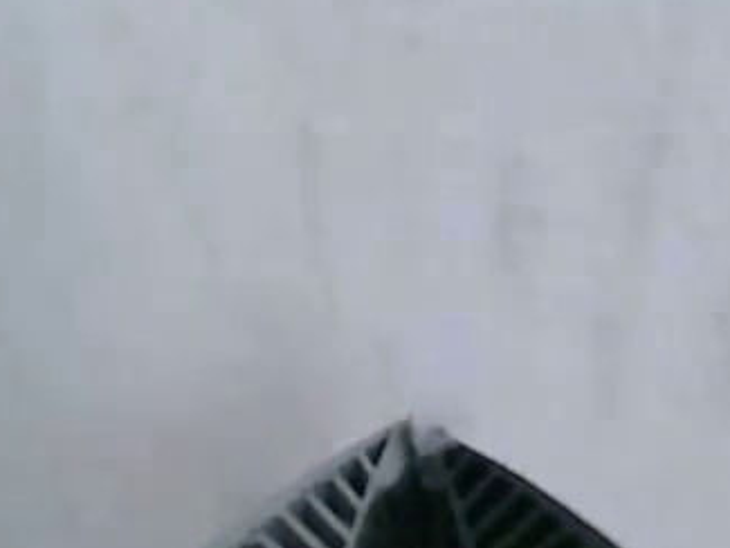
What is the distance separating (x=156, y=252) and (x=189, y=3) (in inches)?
1.90

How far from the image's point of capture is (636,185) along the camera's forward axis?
15.9 centimetres

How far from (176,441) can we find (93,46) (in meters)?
0.076

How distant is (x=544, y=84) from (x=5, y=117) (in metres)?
0.097

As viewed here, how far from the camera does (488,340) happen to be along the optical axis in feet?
0.515

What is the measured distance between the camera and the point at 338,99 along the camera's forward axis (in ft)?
0.579

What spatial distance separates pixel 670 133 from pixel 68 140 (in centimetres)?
10.5

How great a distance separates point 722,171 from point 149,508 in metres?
0.104

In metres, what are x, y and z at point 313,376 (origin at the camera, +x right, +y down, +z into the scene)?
(-0.008, 0.016, 0.162)

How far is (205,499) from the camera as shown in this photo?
0.160m

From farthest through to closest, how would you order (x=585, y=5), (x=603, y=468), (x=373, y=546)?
(x=585, y=5), (x=603, y=468), (x=373, y=546)

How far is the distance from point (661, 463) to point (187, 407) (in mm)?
74

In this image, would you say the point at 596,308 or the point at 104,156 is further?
the point at 104,156

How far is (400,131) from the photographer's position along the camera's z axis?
17.2cm

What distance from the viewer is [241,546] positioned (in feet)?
0.332

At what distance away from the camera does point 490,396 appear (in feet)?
0.506

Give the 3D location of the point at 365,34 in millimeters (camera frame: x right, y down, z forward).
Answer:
(0, -42, 179)

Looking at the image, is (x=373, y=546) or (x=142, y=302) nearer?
(x=373, y=546)

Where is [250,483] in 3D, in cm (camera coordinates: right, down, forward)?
(-1.7, 3.2, 15.9)

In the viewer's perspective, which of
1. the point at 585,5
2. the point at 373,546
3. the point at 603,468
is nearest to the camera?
the point at 373,546

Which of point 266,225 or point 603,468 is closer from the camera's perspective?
point 603,468

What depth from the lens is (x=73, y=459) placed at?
167mm

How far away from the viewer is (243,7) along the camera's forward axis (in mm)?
187
